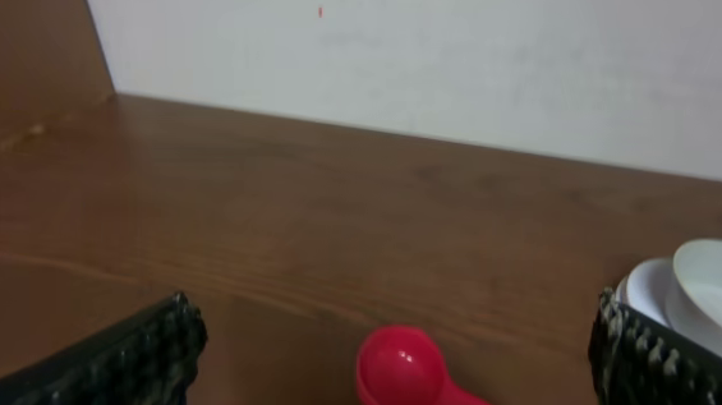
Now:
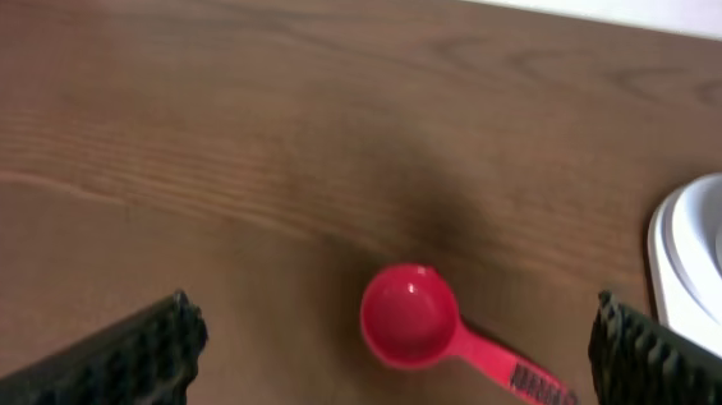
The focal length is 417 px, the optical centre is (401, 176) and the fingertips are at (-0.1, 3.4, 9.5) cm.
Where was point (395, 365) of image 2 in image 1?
out of view
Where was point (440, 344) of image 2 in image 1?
[430, 398]
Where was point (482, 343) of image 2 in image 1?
[470, 397]
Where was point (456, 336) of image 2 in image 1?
[445, 391]
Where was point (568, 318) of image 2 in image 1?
[545, 383]
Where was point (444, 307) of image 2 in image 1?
[433, 364]
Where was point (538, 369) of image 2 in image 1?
out of view
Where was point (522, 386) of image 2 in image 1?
out of view
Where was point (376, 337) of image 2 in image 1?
[370, 390]
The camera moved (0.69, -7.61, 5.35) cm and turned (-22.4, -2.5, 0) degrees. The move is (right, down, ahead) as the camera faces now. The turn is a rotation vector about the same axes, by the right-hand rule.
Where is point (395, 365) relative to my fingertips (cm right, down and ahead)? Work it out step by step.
Same point in image 1: out of view, so can't triangulate
Depth by eye ~ 25.6 cm
Right of the camera = (x - centre x) * depth / focal length = (395 - 401) * 25.6 / 417 = -0.4 cm
Down from the camera = (y - centre y) * depth / focal length = (365 - 176) * 25.6 / 417 = 11.6 cm
Offset = (right, down, depth) - fingertips = (-0.4, 11.6, 25.6) - (-0.1, 3.4, 9.5) = (-0.3, 8.2, 16.1) cm
Between the fingers? no
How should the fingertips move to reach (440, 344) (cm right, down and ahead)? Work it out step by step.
Same point in image 1: (430, 398)
Lens distortion: small
With the camera's turn undone = (430, 398) rotated by (22.4, 2.5, 0) degrees = (444, 218)
Parallax in y = 218 - 344 = -126 px
Pixels from centre = 218 - 176 = 42 px
Depth = (focal length * move down - pixels from centre * move ahead) / parallax = (417 * (-7.61) - 42 * 5.35) / (-126) = (-3173.37 - 224.7) / (-126) = -3398.07 / (-126) = 27.0 cm
Right of the camera = (x - centre x) * depth / focal length = (440 - 401) * 27.0 / 417 = 2.5 cm
Down from the camera = (y - centre y) * depth / focal length = (344 - 176) * 27.0 / 417 = 10.9 cm
Offset = (right, down, depth) - fingertips = (2.5, 10.9, 27.0) - (-0.1, 3.4, 9.5) = (2.6, 7.5, 17.5) cm
Between the fingers? no
